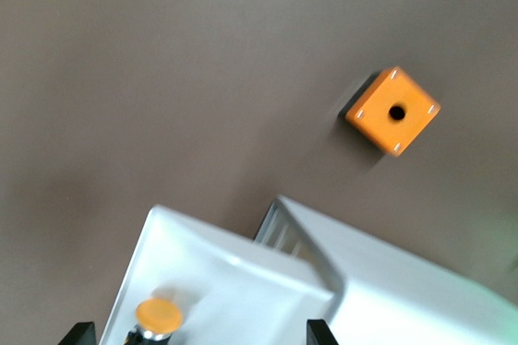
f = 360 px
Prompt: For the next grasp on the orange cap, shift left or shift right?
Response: left

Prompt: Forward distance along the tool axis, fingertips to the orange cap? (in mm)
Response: 115 mm

